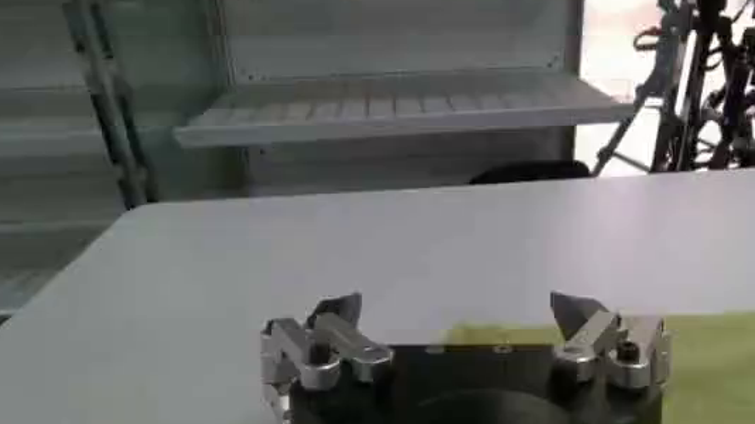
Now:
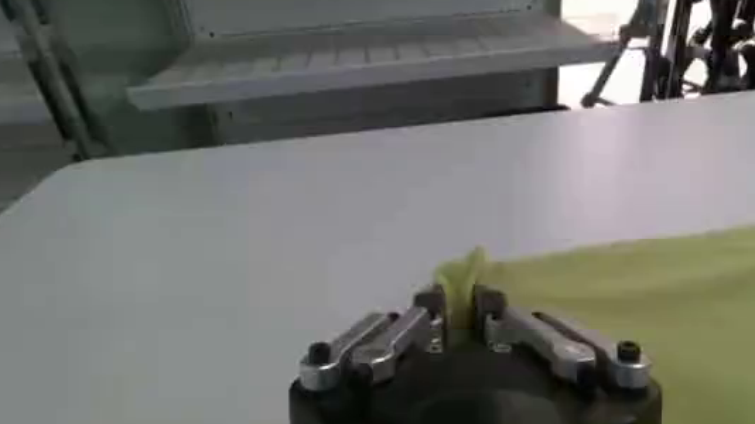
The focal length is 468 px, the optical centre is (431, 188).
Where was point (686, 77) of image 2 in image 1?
[700, 136]
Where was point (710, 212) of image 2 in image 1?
[707, 287]
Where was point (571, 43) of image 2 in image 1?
[589, 103]
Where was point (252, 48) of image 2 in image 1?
[287, 93]
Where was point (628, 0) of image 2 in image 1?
[645, 63]
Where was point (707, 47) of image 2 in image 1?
[720, 110]
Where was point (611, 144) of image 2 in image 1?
[621, 215]
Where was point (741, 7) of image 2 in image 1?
[753, 74]
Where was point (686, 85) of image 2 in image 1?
[700, 144]
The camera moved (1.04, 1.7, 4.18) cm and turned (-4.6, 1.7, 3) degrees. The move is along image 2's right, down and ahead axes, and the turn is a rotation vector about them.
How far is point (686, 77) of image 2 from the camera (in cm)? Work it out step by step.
In image 1: (700, 136)
Lens distortion: small
Corrected for the turn = (700, 136) rotated by (4.6, -1.7, -3) degrees = (681, 85)
Shift in y = 85 - 77 = 8 px, too small to triangulate
Estimated depth ~ 111.5 cm
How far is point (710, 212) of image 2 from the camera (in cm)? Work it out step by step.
In image 1: (707, 287)
Lens distortion: small
Corrected for the turn = (707, 287) rotated by (4.6, -1.7, -3) degrees = (689, 233)
Shift in x = 689 - 710 = -21 px
Pixels from centre = 689 - 431 = 258 px
Depth = (focal length * move right - pixels from centre * move ahead) / shift = (468 * 1.04 - 258 * 4.18) / (-21) = (486.72 - 1078.44) / (-21) = -591.72 / (-21) = 28.2 cm
